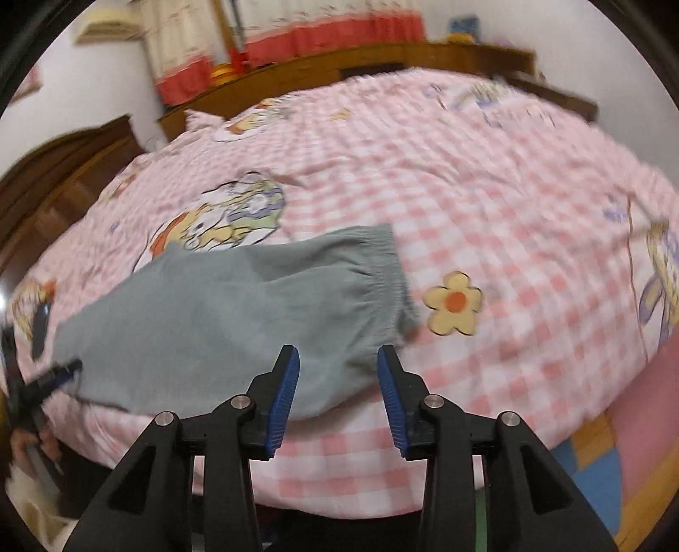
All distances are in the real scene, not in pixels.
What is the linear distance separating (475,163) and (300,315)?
0.32 meters

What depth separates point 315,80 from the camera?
5.554ft

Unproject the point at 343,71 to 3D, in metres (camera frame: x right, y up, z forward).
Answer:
(0.029, 1.794, 1.659)

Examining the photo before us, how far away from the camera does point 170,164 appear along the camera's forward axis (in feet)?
2.37

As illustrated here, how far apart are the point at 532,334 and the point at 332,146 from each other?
0.44m

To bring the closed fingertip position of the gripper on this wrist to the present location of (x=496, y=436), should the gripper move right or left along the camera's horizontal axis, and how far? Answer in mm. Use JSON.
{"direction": "right", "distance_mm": 47}

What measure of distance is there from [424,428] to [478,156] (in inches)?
15.61

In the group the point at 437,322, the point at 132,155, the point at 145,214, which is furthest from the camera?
the point at 132,155

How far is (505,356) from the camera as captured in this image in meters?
0.17

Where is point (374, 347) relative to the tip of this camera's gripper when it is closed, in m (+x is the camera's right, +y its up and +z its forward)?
(0.023, -0.007, 0.050)

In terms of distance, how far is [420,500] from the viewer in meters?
0.13

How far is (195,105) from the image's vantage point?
5.399 ft

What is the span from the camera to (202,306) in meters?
0.24

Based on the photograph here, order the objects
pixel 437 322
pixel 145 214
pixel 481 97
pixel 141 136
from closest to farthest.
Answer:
pixel 437 322
pixel 481 97
pixel 145 214
pixel 141 136

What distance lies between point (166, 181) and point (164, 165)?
24.9 cm

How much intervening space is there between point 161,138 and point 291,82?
1.29 meters

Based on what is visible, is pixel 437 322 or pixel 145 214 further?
pixel 145 214

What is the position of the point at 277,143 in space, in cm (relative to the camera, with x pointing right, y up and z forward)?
(-13.8, 31.4, 50.8)

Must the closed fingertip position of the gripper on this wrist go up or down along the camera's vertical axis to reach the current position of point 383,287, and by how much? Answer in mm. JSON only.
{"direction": "up", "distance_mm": 35}

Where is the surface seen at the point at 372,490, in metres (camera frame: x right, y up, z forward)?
(0.022, -0.139, 0.136)

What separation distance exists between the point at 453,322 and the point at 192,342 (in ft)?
0.77

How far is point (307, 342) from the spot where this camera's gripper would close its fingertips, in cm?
8.3

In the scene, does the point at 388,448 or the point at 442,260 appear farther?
the point at 442,260

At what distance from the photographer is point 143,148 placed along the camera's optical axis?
1300 millimetres

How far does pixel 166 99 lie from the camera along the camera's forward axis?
5.094 ft

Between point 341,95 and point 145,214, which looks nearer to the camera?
point 145,214

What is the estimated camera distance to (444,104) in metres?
0.47
